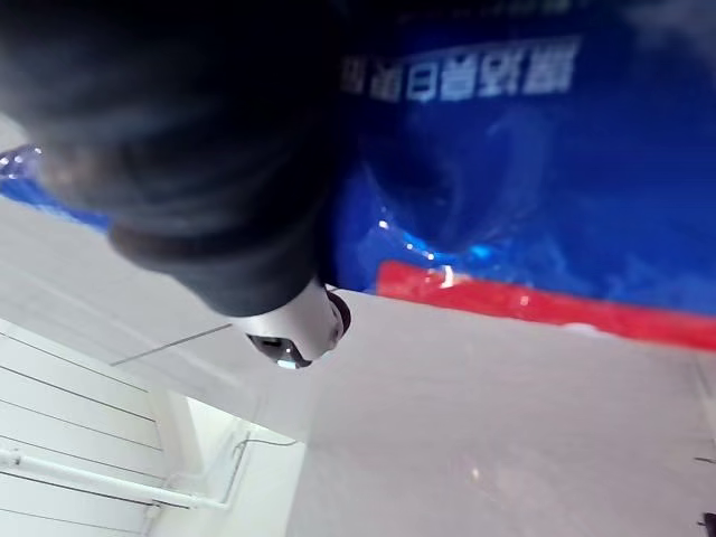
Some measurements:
> quick check: point (337,257) or point (102,346) closer to cam?
Point (337,257) sits closer.
> How far away from the viewer does point (639,198) sit?
6.0cm or so.
> What's the depth to point (433,204)?
The camera is 7.3cm from point (433,204).
> the depth at point (577,276)?
About 6.9cm.
